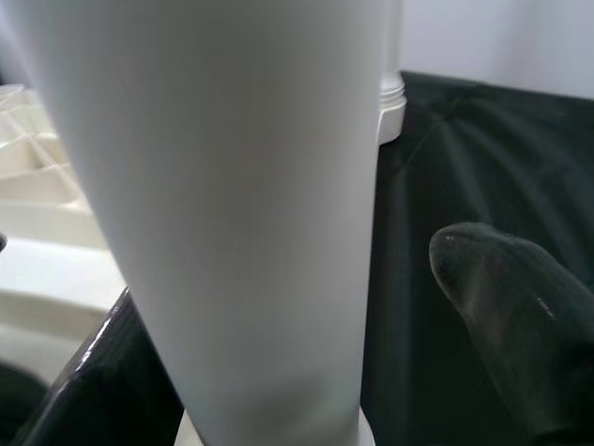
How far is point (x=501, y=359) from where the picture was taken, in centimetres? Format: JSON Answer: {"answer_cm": 7.0}
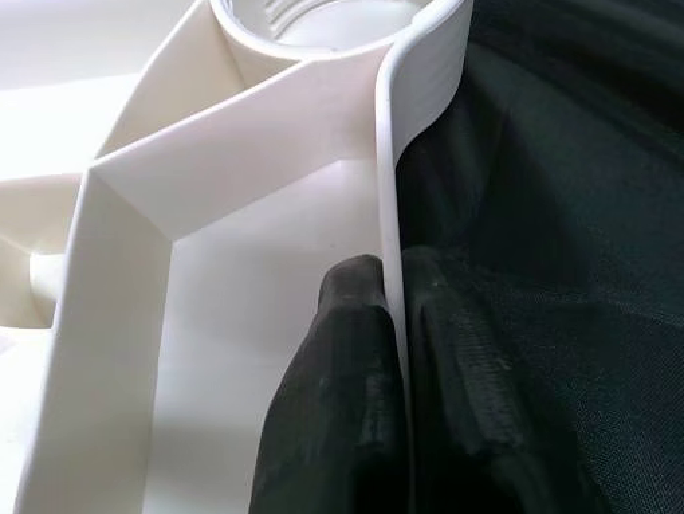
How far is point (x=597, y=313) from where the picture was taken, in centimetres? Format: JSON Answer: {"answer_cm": 10.3}
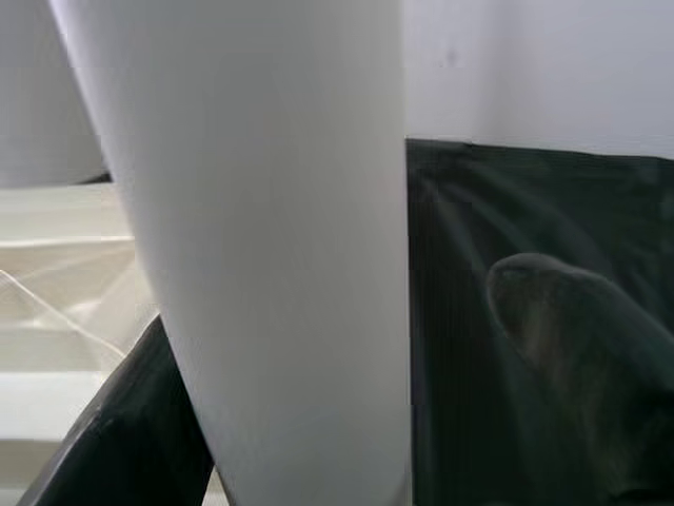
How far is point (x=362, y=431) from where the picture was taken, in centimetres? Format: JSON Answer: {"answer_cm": 6.4}
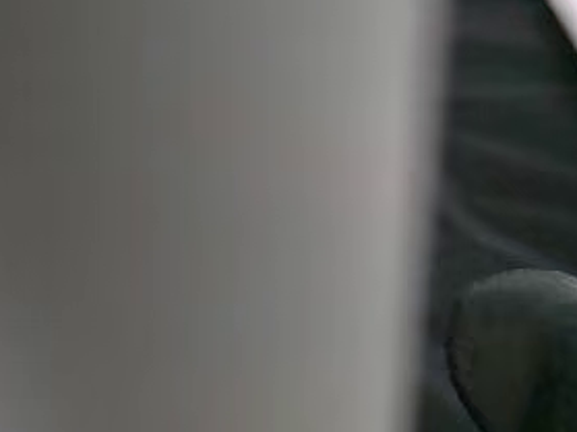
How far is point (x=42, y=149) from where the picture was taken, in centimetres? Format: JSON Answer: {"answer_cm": 7.6}
